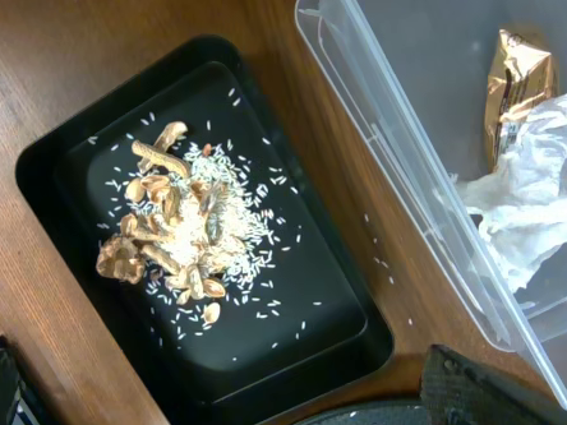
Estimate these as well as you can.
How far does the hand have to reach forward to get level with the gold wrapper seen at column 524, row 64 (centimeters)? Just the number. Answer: 21.4
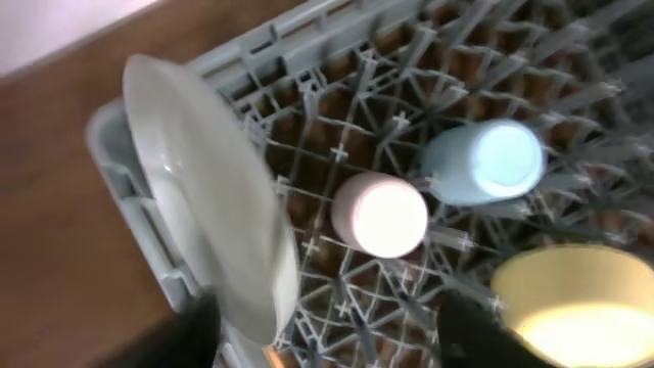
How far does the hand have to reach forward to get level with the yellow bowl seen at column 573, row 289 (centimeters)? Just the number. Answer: 11.3
